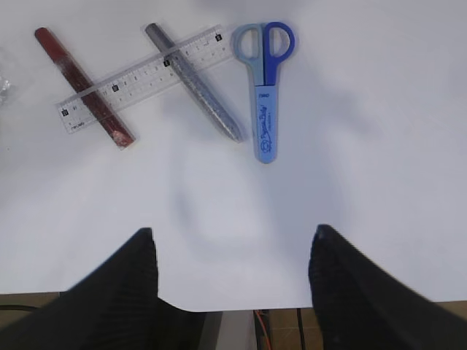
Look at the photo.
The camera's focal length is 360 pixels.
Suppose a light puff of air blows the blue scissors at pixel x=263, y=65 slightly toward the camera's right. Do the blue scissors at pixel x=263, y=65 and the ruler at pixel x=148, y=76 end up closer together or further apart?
further apart

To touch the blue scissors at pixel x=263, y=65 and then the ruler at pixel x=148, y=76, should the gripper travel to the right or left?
left

